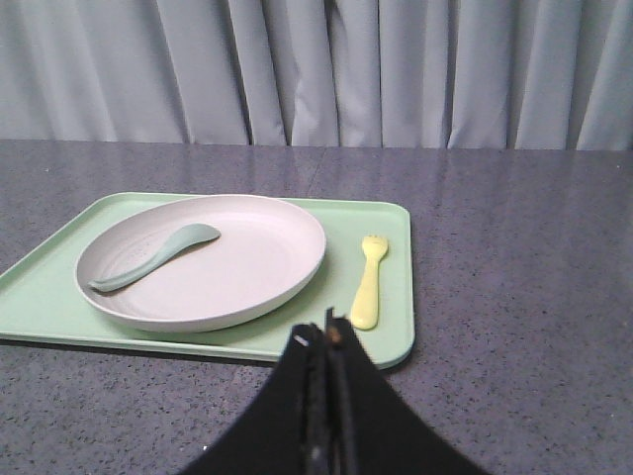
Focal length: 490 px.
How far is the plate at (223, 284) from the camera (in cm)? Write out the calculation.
Actual size ~ 21.3 cm
Edge pixels: (76, 283), (325, 245)
Size in the image = sqrt((325 - 76)**2 + (283 - 245)**2) = 252 px
Distance = focal length * actual size / size in the image = 490 * 21.3 / 252 = 41.4 cm
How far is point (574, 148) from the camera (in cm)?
74.7
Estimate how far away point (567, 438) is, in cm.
29.6
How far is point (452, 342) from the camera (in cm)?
37.3
